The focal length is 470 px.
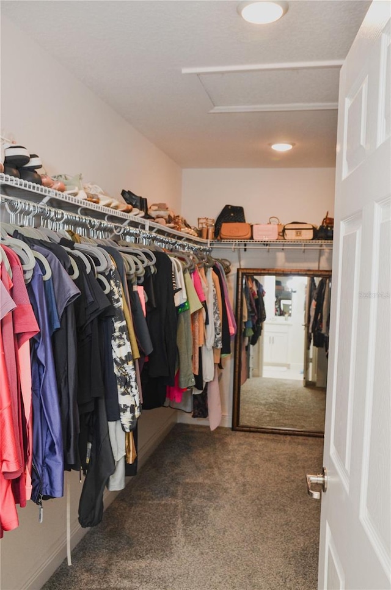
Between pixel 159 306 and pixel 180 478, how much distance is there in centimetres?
167

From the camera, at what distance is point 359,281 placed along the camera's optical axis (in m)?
0.97

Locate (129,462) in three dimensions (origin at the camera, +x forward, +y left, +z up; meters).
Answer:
(1.84, 0.26, -0.66)

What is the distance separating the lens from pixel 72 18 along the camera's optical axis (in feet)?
6.32

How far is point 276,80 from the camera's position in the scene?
251cm

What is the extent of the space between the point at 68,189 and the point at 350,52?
1314 millimetres

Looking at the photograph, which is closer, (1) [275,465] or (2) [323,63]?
(2) [323,63]

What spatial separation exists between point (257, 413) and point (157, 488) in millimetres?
1528

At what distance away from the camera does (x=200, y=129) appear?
3373 millimetres

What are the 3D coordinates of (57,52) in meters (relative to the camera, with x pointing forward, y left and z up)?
(2.24, 0.66, 1.15)

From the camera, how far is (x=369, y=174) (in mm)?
892

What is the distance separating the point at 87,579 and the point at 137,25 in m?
2.52

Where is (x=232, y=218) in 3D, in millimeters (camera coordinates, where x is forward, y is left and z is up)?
(4500, -353, 727)

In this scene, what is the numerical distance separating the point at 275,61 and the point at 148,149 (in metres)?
1.58

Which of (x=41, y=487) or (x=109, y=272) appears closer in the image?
(x=41, y=487)

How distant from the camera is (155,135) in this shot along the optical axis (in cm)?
353

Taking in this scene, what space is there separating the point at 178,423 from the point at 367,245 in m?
4.05

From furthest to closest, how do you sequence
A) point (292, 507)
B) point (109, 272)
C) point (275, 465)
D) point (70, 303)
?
point (275, 465) → point (292, 507) → point (109, 272) → point (70, 303)

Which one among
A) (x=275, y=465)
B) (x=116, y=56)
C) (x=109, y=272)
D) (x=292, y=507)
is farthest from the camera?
(x=275, y=465)

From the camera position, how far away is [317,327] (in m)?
4.34

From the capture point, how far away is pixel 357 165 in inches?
40.2

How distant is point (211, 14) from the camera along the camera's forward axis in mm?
1860

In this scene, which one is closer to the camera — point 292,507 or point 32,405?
point 32,405
